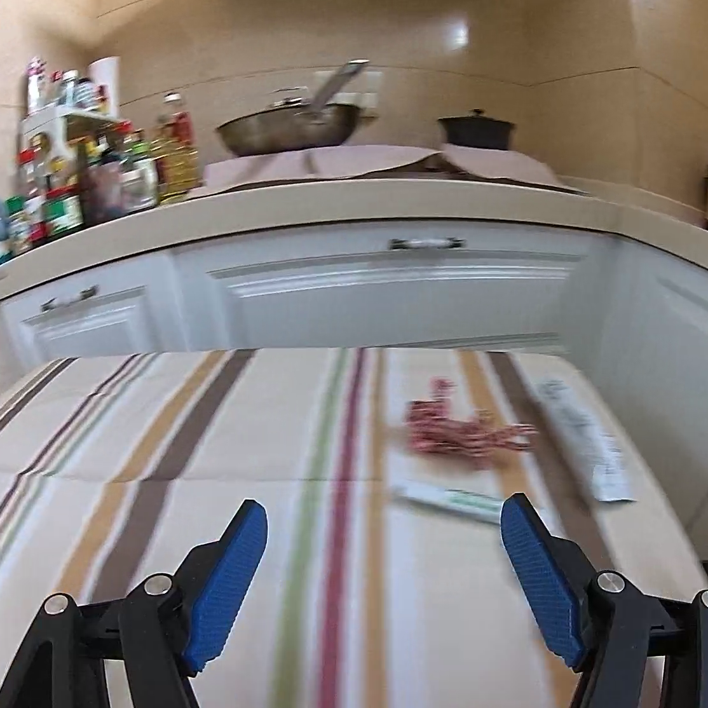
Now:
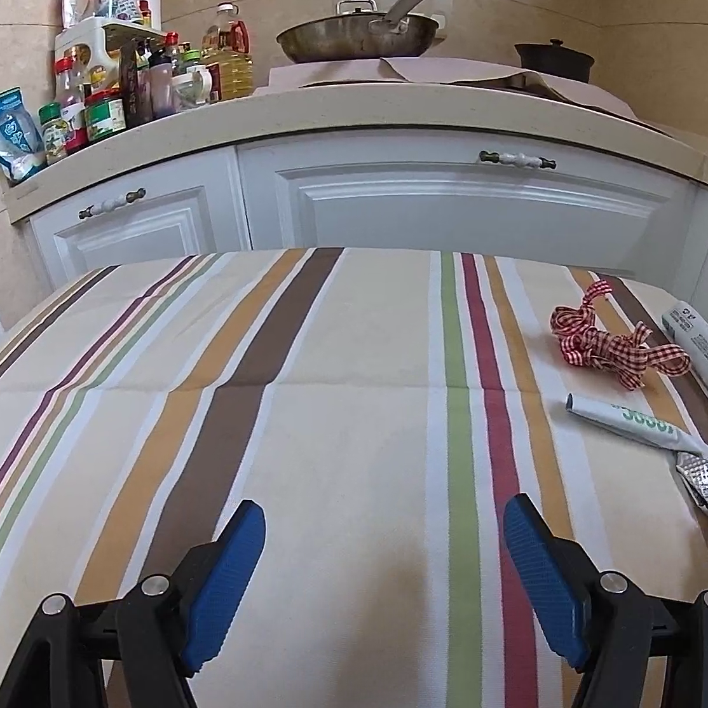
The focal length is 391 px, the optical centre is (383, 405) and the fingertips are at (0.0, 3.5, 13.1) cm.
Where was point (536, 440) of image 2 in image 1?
[373, 524]
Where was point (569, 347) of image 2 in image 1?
[418, 437]
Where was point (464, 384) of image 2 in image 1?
[323, 476]
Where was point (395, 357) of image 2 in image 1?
[273, 454]
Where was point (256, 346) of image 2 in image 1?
[174, 445]
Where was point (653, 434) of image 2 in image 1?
[481, 512]
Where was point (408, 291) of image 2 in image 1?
[299, 391]
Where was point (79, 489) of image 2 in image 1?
[41, 557]
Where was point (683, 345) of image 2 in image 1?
[546, 418]
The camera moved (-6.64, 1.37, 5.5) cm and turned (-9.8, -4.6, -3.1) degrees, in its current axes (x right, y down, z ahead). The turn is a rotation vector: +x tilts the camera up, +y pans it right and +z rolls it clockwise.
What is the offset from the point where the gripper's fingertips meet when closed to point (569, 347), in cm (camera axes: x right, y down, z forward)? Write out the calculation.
In image 1: (418, 437)
Lens distortion: too large to triangulate
Estimated depth ≈ 21.8 cm
Right of the camera ≈ 11.4 cm
Down from the camera ≈ -3.5 cm
From the fingertips = (right, down, depth) − fingertips = (11.4, -3.5, 21.8) − (0.0, 3.5, 13.1) = (11.4, -7.0, 8.7) cm
Between the fingers? no
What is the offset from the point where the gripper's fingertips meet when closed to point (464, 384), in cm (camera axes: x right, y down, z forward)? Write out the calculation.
In image 1: (323, 476)
Lens distortion: small
Corrected for the turn = (323, 476) rotated by (9.8, 4.6, 3.1) degrees = (354, 406)
Disparity in x = 354 − 464 = -110 px
Pixels from centre = 354 − 383 = -29 px
Depth = (focal length × move right − pixels from centre × move ahead) ÷ disparity = (391 × (-6.64) − (-29) × 5.5) ÷ (-110) = (-2596.24 − (-159.5)) ÷ (-110) = -2436.74 ÷ (-110) = 22.2 cm
Right of the camera = (x − centre x) × depth ÷ focal length = (464 − 383) × 22.2 ÷ 391 = 4.6 cm
Down from the camera = (y − centre y) × depth ÷ focal length = (384 − 405) × 22.2 ÷ 391 = -1.2 cm
From the fingertips = (right, down, depth) − fingertips = (4.6, -1.2, 22.2) − (0.0, 3.5, 13.1) = (4.6, -4.7, 9.1) cm
Between the fingers? no
